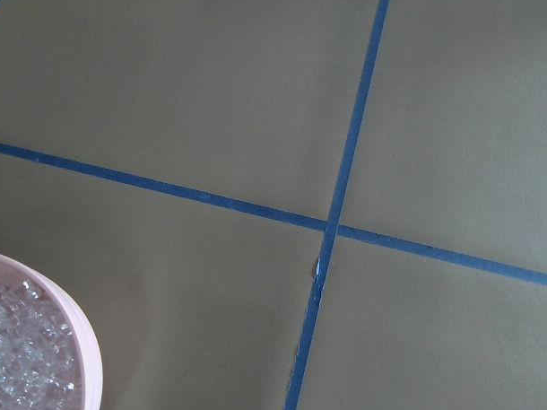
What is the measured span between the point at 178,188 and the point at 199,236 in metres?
0.050

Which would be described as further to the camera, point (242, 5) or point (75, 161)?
point (242, 5)

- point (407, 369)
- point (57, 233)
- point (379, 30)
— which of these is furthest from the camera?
point (379, 30)

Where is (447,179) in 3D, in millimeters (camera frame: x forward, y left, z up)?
(384, -162, 23)

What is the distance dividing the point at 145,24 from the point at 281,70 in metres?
0.151

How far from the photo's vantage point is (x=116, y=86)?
416mm

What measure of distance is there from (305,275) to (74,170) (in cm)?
24.0

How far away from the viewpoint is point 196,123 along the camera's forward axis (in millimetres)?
405

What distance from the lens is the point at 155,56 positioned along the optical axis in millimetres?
422

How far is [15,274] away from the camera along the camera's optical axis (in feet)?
1.036

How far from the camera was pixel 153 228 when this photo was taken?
1.258 feet

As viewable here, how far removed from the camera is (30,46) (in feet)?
1.407

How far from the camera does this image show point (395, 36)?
41.8 centimetres

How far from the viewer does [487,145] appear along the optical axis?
0.390 metres

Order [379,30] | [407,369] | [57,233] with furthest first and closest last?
[379,30]
[57,233]
[407,369]

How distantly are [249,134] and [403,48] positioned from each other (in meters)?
0.177

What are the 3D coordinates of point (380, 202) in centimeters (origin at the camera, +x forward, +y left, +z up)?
(38.2, -9.9, 0.2)

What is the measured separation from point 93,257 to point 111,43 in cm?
22.0

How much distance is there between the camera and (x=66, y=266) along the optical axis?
0.378 metres

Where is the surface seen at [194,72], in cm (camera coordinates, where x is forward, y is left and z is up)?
(41.7, 8.0, 13.3)

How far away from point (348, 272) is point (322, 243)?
3.4cm

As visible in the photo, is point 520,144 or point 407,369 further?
point 520,144
